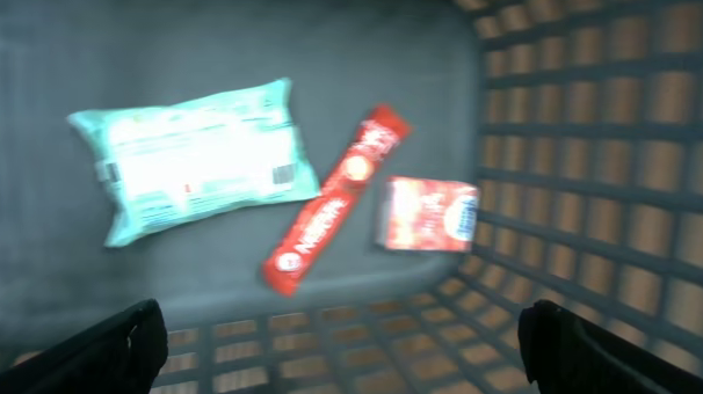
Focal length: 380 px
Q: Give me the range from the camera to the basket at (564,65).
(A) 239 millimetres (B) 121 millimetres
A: (A)
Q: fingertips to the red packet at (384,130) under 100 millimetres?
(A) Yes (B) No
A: (B)
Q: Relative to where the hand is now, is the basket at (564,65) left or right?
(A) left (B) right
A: (B)
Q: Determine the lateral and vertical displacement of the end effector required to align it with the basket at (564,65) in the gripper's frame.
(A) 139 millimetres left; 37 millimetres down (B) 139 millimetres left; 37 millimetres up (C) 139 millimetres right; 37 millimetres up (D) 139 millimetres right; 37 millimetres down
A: (C)
